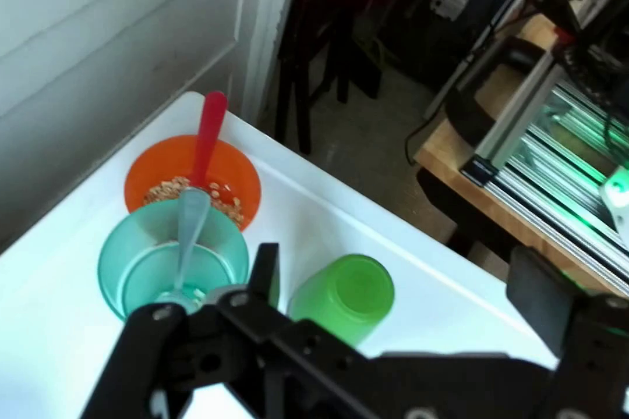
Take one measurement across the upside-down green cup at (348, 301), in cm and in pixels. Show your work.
Actual size ≈ 6.0 cm
Endpoints: (316, 272), (375, 327)
Size in the image = √((375 - 316)² + (327 - 272)²) = 81 px
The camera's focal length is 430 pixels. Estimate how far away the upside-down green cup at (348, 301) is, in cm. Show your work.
Depth = focal length · actual size / size in the image = 430 · 6.0 / 81 = 31.9 cm
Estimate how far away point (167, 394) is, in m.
0.09
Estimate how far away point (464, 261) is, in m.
0.47
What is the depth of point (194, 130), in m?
0.46
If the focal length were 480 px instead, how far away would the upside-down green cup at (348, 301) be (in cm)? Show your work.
Depth = focal length · actual size / size in the image = 480 · 6.0 / 81 = 35.6 cm
